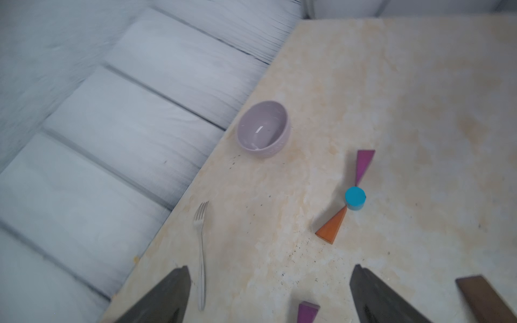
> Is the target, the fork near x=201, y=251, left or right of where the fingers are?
Left.
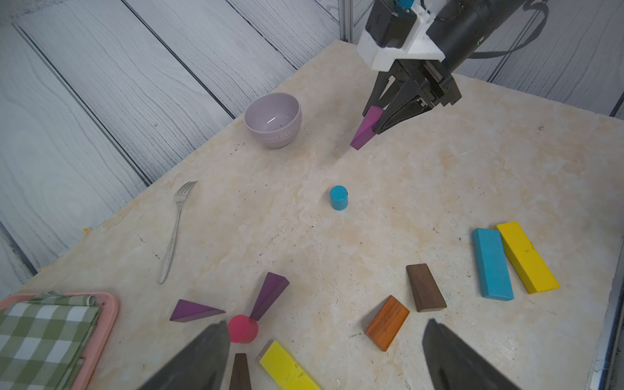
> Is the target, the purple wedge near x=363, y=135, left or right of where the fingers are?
Right.
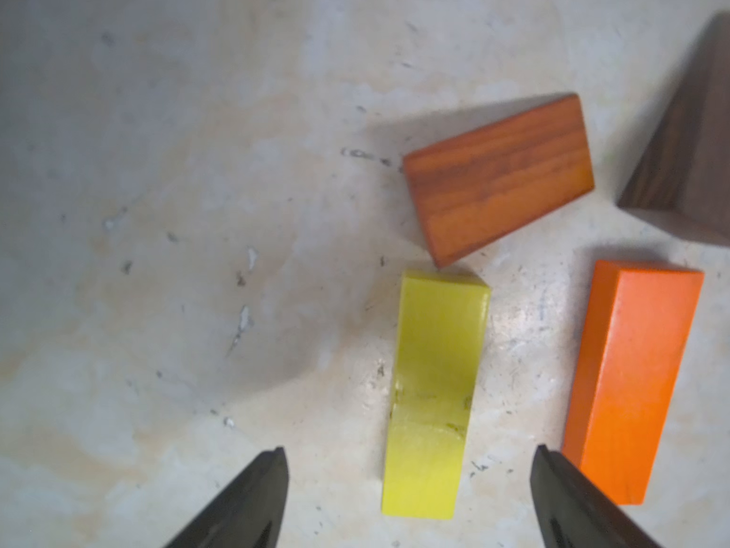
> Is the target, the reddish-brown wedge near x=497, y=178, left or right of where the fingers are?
Right.
